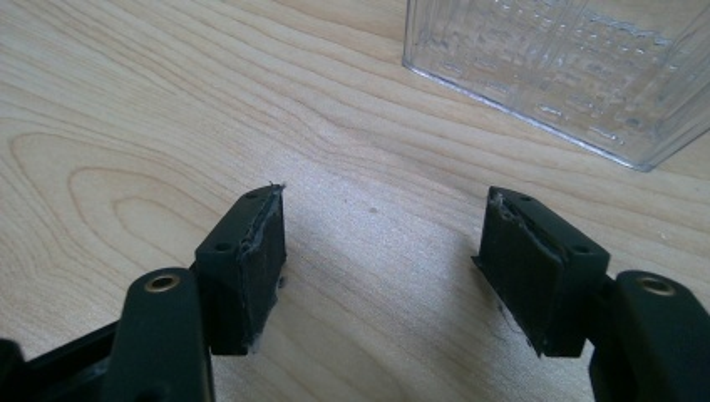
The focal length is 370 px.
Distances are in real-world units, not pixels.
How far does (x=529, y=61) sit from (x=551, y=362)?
88 millimetres

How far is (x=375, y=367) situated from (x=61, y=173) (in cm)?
11.9

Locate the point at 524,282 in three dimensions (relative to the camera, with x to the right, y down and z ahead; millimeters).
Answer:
(35, 17, 75)

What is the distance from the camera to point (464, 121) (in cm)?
13.2

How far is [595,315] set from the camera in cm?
6.5

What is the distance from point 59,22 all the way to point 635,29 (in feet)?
0.70

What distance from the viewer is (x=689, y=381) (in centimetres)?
4.5

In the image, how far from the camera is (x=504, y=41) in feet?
0.37

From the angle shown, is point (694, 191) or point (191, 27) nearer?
point (694, 191)

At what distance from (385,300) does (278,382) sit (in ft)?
0.11

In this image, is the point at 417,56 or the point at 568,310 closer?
the point at 568,310

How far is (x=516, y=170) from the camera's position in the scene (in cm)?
12.2

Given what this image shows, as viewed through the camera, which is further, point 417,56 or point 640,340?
point 417,56

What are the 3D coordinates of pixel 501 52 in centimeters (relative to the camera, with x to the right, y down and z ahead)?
(4.7, -4.8, 11.7)

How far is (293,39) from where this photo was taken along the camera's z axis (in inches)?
6.06

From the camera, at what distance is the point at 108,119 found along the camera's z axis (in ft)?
0.43

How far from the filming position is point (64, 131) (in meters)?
0.13

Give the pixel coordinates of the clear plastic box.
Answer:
(578, 67)
